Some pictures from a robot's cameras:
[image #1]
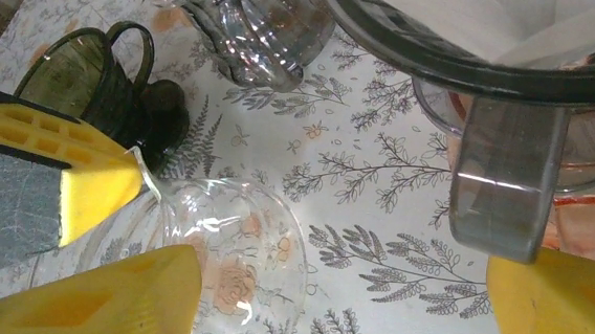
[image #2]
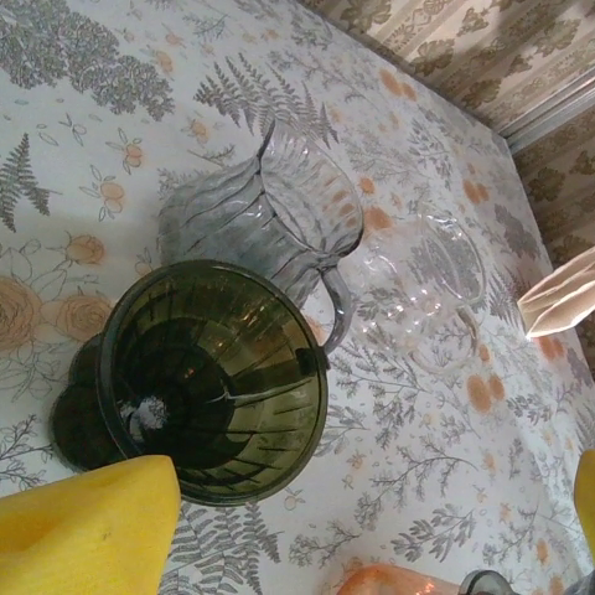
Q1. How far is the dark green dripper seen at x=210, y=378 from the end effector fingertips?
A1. ~183 millimetres

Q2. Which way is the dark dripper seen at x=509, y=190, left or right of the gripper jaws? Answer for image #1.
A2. right

